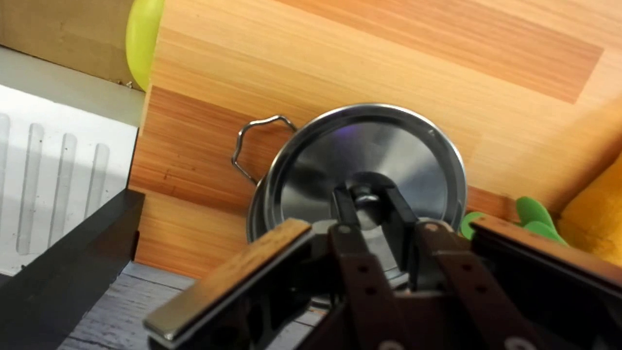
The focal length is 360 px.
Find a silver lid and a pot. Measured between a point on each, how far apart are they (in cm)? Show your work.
Silver lid: at (362, 153), depth ≈ 16.8 cm
Pot: at (256, 216), depth ≈ 18.3 cm
Difference in the image plane ≈ 6.1 cm
Depth difference = 18.3 − 16.8 = 1.5 cm
Distance = √(difference in the image plane² + depth difference²) = √(6.1² + 1.5²) = 6.3 cm
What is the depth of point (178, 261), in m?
0.220
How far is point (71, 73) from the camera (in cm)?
27.3
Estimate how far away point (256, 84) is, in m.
0.190
